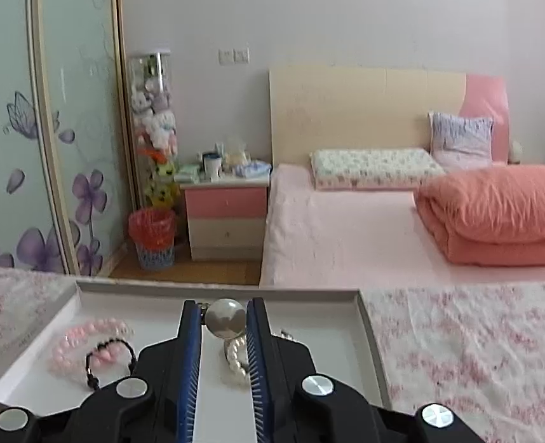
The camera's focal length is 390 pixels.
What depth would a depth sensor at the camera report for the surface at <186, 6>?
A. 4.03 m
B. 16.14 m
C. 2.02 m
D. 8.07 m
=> C
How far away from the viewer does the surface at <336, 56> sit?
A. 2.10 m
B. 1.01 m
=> A
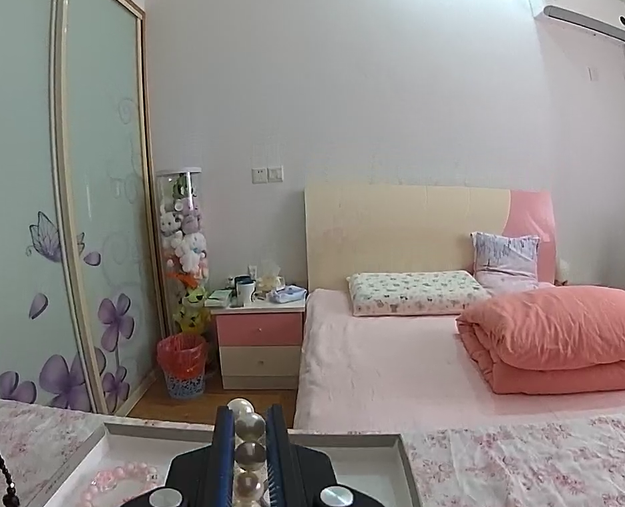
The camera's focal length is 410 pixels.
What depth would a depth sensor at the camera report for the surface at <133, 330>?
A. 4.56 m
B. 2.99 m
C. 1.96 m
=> C
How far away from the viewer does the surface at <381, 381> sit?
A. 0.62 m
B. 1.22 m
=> B
